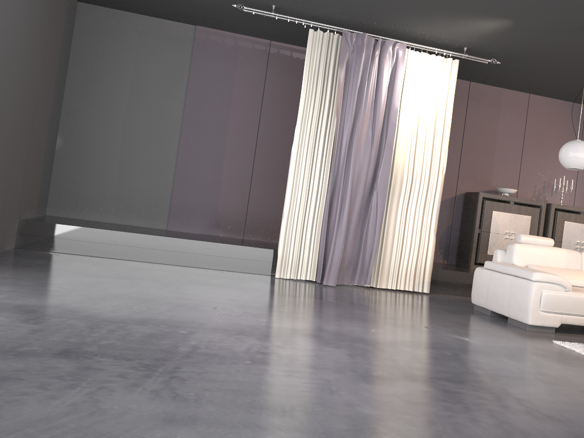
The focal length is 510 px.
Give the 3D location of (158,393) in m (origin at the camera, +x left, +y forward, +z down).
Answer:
(0.53, 1.99, 0.79)

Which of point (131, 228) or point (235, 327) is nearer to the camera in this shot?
point (235, 327)

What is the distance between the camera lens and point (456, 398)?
7.90 feet

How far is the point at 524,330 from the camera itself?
449 cm

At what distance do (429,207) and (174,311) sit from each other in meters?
3.64

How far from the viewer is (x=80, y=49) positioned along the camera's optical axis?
6.34m

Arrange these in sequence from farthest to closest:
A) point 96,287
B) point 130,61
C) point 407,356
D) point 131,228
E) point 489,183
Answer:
1. point 489,183
2. point 130,61
3. point 131,228
4. point 96,287
5. point 407,356

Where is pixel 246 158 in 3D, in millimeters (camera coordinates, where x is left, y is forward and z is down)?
(613, 6745, -470)

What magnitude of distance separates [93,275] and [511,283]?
3.78 meters

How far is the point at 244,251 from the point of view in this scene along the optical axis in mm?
5731

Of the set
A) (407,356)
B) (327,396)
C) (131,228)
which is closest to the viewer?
(327,396)

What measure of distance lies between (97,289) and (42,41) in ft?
9.54

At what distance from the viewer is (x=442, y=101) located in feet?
19.9

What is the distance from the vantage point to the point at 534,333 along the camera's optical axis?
439cm

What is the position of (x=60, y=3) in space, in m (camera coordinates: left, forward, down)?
(2.57, 5.61, -2.11)

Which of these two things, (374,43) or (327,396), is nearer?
(327,396)

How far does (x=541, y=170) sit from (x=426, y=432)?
6700 mm

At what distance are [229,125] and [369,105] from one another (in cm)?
197

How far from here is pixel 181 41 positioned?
659 cm

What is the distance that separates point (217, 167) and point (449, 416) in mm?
4969

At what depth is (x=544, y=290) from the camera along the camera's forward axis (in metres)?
4.48

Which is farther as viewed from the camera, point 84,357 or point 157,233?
point 157,233

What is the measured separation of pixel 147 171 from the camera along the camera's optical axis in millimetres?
6505
